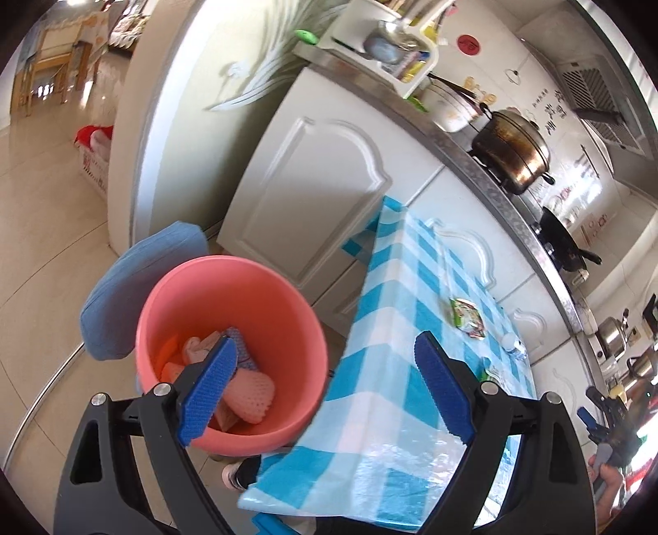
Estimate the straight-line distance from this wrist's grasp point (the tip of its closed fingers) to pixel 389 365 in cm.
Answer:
11.6

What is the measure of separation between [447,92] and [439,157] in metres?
0.160

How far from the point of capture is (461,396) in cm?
6.7

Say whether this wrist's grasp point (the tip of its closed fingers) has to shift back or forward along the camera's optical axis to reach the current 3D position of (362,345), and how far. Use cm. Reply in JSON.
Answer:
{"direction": "forward", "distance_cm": 11.6}

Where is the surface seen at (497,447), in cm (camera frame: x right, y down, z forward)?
(4.5, 4.7, 4.2)

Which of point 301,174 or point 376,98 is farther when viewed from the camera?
point 301,174

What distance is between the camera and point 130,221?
424mm

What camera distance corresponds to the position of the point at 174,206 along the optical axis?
0.586m

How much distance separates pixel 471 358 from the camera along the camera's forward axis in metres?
0.316

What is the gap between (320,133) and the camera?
21.22 inches

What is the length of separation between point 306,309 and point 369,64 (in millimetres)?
516

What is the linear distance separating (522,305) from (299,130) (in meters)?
0.812

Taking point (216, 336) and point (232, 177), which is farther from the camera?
point (232, 177)

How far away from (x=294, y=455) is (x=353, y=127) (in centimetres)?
59.4

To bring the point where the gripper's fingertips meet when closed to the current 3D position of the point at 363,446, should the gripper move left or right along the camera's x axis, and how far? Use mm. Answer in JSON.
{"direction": "right", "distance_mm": 28}

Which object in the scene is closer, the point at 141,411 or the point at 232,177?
the point at 141,411

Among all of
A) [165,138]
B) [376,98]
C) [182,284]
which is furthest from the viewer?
[376,98]

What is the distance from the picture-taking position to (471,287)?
0.526 m

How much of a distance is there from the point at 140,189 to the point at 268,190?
35.4cm

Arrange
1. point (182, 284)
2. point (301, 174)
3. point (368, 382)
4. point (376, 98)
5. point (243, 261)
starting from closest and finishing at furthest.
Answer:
1. point (368, 382)
2. point (182, 284)
3. point (243, 261)
4. point (376, 98)
5. point (301, 174)

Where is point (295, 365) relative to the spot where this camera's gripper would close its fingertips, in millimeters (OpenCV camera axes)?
(-41, 95, 192)

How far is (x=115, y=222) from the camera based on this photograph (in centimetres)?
52.1

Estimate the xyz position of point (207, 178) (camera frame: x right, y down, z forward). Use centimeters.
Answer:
(-34.2, -26.3, 64.5)

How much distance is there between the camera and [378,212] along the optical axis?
23.78 inches

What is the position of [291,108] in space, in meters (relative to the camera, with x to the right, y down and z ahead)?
(-0.081, -0.389, 0.519)

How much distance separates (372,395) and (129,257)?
0.996 feet

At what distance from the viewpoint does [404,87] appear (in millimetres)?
419
